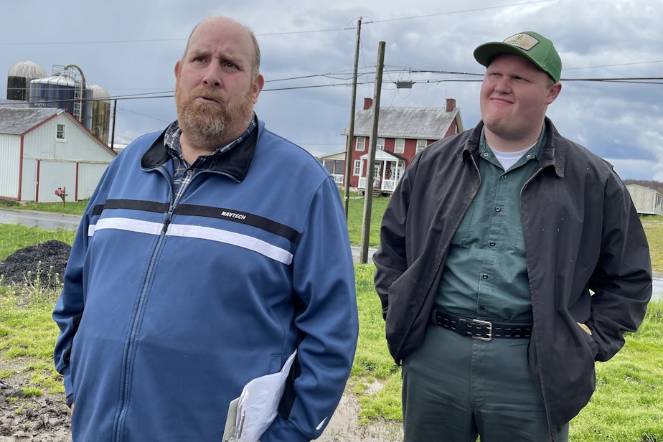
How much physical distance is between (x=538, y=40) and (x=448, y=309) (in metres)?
1.47

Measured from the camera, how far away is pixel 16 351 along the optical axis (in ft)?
20.0

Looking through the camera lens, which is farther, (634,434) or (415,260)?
(634,434)

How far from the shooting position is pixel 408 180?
3.39m

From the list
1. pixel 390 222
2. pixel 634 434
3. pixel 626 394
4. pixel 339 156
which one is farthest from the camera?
pixel 339 156

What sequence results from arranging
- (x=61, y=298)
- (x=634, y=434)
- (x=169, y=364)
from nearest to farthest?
(x=169, y=364)
(x=61, y=298)
(x=634, y=434)

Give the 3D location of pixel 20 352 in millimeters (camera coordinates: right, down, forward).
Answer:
(-3355, 1420, 6117)

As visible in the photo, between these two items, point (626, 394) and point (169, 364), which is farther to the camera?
point (626, 394)

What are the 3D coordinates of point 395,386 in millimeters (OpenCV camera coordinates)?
(628, 1618, 5547)

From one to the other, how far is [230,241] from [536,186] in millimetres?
1627

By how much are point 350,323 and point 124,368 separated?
0.88 m

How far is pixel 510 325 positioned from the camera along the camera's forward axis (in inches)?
112

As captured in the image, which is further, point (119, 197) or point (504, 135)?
point (504, 135)

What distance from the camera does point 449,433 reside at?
3014 millimetres

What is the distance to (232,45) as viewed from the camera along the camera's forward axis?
247 cm

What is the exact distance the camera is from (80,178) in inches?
1457

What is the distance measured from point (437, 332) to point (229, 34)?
1814 millimetres

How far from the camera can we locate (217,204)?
7.43 feet

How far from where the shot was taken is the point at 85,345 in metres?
2.30

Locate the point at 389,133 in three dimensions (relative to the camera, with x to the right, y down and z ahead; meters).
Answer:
(5.53, -8.42, 54.31)

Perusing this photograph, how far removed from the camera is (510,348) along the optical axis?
9.27ft

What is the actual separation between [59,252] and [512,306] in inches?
428

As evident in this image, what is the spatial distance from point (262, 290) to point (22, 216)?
29078mm
